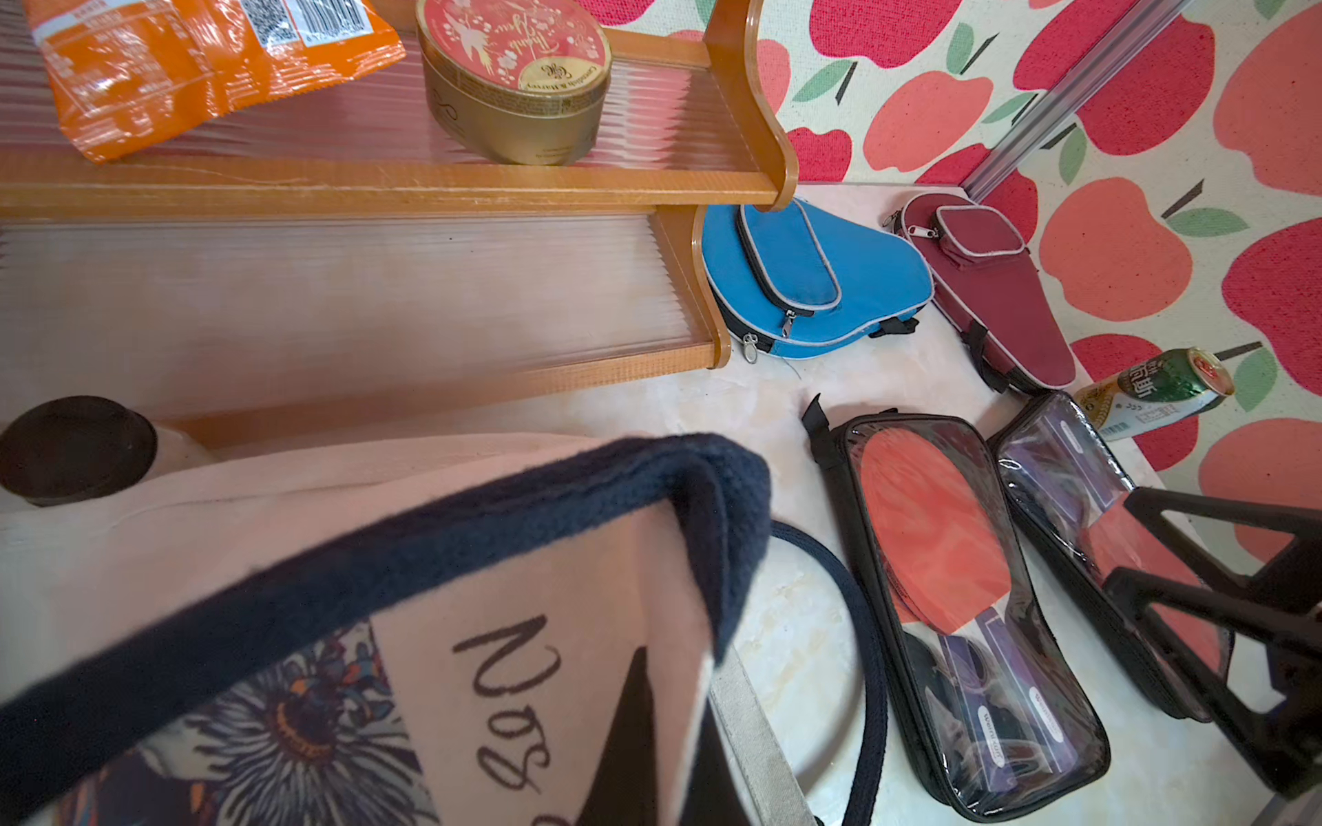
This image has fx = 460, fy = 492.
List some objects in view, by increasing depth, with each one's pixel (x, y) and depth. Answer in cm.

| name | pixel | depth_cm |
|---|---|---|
| round gold tin | [512, 81] | 22.1 |
| wooden shelf rack | [644, 205] | 27.3 |
| blue paddle case | [802, 280] | 44.6 |
| green beverage can | [1173, 386] | 45.9 |
| dark red paddle case | [987, 280] | 55.2 |

